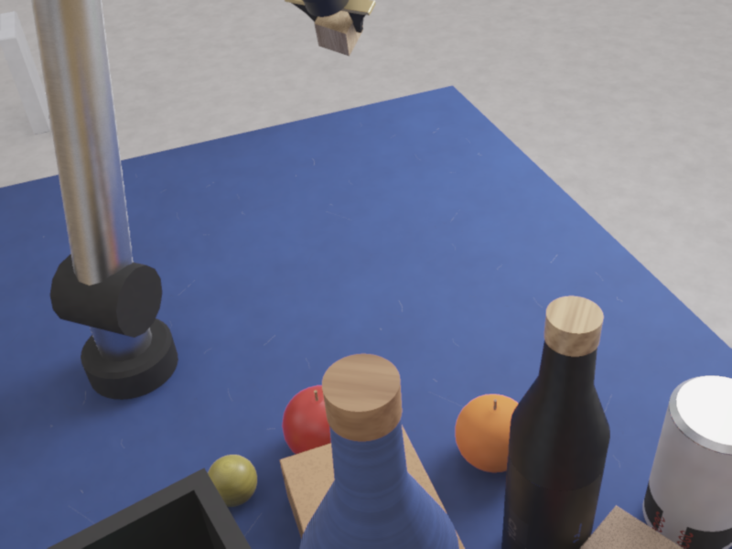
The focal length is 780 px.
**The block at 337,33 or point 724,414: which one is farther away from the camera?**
block at 337,33

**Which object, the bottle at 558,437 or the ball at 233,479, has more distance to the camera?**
ball

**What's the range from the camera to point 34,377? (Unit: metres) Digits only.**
0.742

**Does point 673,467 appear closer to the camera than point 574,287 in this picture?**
Yes.

